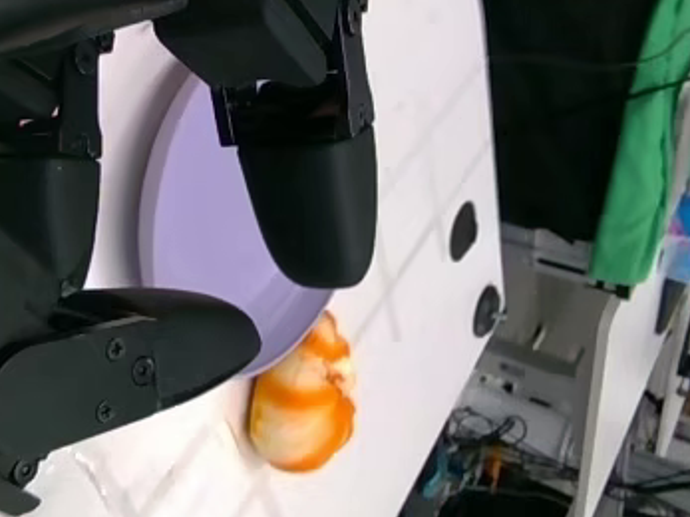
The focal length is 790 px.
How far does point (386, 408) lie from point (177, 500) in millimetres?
282

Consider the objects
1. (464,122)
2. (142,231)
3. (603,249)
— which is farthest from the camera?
(603,249)

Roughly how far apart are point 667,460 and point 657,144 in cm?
188.0

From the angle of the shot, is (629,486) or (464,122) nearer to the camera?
(464,122)

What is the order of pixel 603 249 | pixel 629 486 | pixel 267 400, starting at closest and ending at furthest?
pixel 267 400
pixel 603 249
pixel 629 486

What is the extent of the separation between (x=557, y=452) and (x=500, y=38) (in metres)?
2.073

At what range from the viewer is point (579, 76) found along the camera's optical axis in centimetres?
96.5

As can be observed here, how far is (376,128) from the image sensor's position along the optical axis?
567 millimetres

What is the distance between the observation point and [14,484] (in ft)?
0.302

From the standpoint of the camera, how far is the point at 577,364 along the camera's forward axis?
1476 mm

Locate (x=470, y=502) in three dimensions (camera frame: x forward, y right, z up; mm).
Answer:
(2954, 433, -857)

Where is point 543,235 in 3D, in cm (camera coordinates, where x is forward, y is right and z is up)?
(116.4, 27.9, 3.5)

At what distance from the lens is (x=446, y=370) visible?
0.839 m

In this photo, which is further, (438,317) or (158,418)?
(438,317)

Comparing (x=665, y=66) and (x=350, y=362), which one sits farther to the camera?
(x=665, y=66)

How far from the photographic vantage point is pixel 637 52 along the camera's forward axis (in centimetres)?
92.4

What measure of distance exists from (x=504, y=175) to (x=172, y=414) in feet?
2.498

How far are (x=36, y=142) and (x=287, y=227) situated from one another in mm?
48

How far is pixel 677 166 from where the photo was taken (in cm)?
115.8

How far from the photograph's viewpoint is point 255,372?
0.477 meters

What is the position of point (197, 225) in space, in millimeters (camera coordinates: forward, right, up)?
(410, -78, 17)

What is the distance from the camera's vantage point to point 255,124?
0.140 m

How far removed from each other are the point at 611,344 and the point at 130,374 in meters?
1.253
